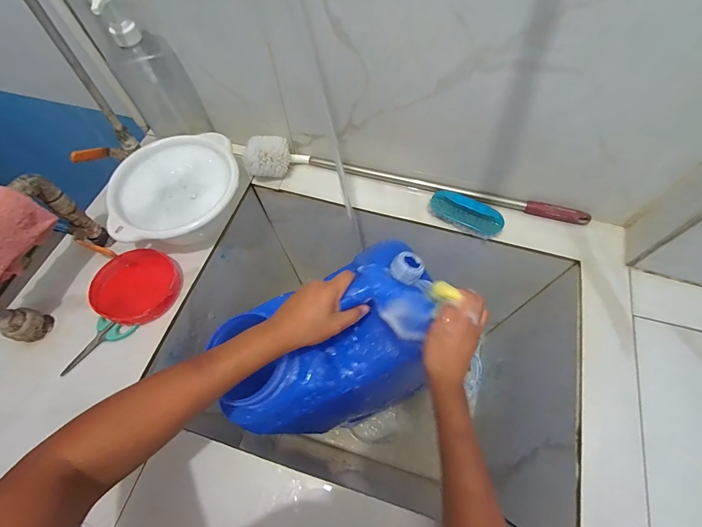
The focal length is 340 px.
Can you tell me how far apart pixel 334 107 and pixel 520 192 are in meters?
0.333

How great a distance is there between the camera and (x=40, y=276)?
1.866 feet

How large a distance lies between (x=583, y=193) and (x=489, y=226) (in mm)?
147

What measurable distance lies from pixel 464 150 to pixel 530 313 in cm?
36.1

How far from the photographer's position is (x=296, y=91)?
0.545 m

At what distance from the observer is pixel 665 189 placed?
19.41 inches

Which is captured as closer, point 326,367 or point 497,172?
point 326,367

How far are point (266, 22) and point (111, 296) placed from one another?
1.498 feet

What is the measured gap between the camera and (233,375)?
361mm

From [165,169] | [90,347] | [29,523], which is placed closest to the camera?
[29,523]

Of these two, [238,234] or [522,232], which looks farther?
[238,234]

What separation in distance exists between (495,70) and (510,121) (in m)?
0.078

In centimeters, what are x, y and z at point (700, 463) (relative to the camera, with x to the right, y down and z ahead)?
(53.2, 30.6, 52.4)

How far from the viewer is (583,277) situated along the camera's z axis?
0.532 meters

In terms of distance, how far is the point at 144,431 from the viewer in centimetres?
30.8

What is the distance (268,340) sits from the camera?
1.239 ft

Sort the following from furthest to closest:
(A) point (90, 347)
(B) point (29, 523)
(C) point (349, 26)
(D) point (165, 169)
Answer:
1. (D) point (165, 169)
2. (A) point (90, 347)
3. (C) point (349, 26)
4. (B) point (29, 523)

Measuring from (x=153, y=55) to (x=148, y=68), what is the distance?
20 mm

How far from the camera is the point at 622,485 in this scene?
0.411 metres

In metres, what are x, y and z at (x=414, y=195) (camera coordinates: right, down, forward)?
(0.111, -0.117, 0.598)

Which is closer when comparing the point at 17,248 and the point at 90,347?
the point at 17,248

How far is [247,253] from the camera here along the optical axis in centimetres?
68.7

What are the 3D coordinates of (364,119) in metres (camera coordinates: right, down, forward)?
(0.021, -0.227, 0.545)
